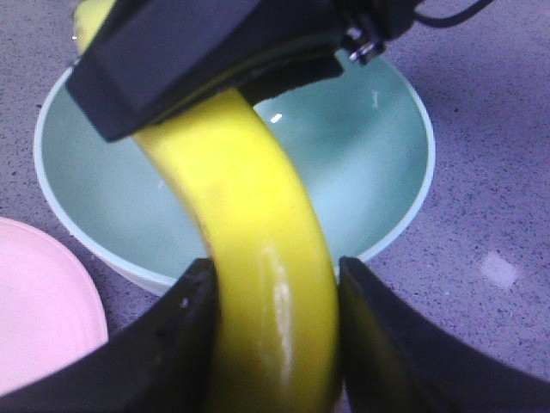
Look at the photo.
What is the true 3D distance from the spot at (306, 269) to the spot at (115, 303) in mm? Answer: 186
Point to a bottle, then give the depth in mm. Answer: Bottle not found
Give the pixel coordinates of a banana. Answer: (258, 258)
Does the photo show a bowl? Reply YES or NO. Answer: YES
